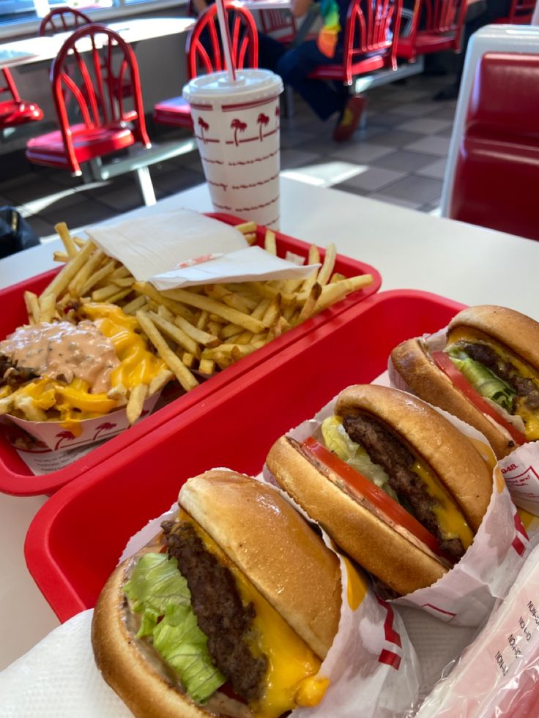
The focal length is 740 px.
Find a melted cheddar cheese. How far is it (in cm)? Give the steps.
Position in the image: (275, 647)
Opposite edges: (184, 512), (306, 705)
Span in the image = sqrt((306 - 184)**2 + (705 - 512)**2) = 228 px
True span ~ 9.3 cm
Depth = focal length * true span / span in the image = 740 * 9.3 / 228 = 30.2 cm
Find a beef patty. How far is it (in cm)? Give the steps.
Position in the image: (217, 609)
Opposite edges: (178, 521), (257, 697)
Span in the image = sqrt((257 - 178)**2 + (697 - 521)**2) = 193 px
True span ~ 8.1 cm
Depth = focal length * true span / span in the image = 740 * 8.1 / 193 = 31.1 cm
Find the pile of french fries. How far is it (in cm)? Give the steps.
Position in the image: (191, 309)
Opposite edges: (24, 298), (370, 283)
Span in the image = sqrt((370 - 24)**2 + (298 - 283)**2) = 346 px
True span ~ 23.5 cm
Depth = focal length * true span / span in the image = 740 * 23.5 / 346 = 50.3 cm
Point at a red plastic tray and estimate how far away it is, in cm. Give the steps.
Position in the image: (212, 443)
Opposite edges: (31, 571), (426, 293)
Span in the image = sqrt((426 - 31)**2 + (571 - 293)**2) = 483 px
True span ~ 27.8 cm
Depth = focal length * true span / span in the image = 740 * 27.8 / 483 = 42.6 cm
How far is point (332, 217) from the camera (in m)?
0.702
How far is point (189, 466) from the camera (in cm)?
42.5
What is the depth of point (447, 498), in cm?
35.5
